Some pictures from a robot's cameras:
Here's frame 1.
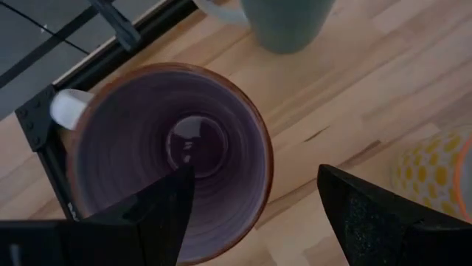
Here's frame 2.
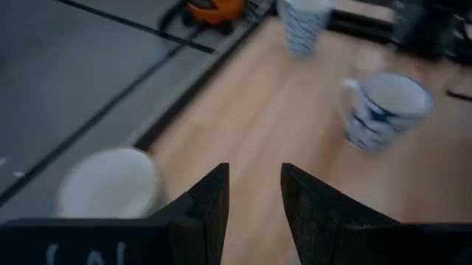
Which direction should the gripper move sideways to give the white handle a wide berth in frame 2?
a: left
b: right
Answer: a: left
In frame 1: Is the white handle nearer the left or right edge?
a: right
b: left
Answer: b: left
